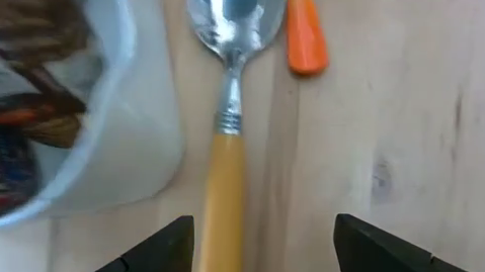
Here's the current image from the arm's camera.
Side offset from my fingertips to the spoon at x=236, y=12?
1.0 centimeters left.
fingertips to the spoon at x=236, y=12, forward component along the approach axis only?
5.2 centimeters.
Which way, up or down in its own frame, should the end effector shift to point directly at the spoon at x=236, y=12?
Up.
